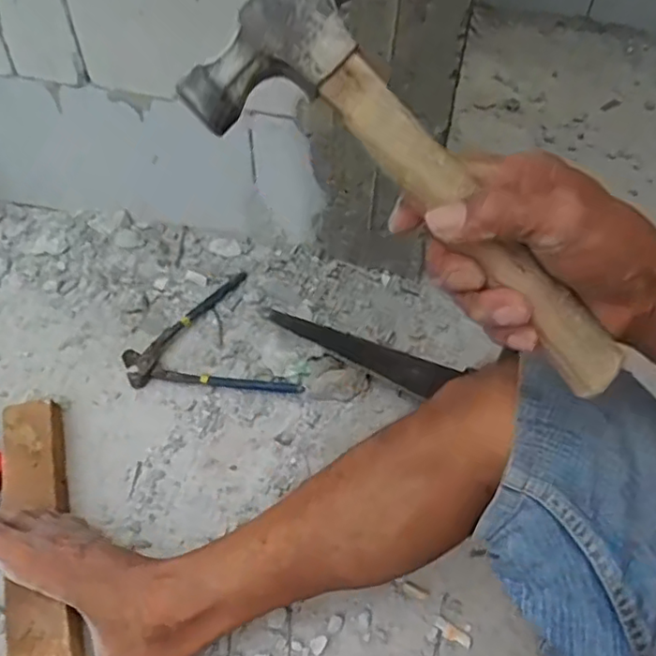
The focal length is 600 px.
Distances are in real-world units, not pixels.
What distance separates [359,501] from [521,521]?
0.385 feet

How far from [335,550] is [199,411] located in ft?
1.051

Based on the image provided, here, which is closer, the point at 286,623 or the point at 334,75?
the point at 334,75

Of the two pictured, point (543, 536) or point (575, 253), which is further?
point (543, 536)

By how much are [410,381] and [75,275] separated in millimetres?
500

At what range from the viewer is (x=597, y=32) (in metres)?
1.522

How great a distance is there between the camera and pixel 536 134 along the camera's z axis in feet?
3.875

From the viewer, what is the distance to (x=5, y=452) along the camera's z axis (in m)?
0.632

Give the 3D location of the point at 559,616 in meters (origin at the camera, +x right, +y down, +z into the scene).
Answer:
(0.152, 0.189, 0.369)

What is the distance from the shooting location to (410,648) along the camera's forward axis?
53.7cm

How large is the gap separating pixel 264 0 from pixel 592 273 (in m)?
0.194

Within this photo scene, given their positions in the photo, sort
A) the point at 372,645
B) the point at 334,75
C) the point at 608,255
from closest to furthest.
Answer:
the point at 608,255
the point at 334,75
the point at 372,645

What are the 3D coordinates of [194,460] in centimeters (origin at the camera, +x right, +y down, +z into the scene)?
(-14.8, 14.9, 66.3)

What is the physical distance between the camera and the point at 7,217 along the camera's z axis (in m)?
0.961

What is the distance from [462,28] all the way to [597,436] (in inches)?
17.84

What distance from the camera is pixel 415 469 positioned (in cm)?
41.4

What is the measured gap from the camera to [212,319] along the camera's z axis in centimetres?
81.8

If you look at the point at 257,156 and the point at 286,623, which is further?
the point at 257,156

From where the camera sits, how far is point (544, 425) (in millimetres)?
373

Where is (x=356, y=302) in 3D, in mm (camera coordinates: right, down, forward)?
(40, -32, 830)

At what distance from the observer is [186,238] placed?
922 millimetres

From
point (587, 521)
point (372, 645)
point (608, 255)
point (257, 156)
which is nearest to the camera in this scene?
point (608, 255)

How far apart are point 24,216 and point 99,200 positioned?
0.129 m
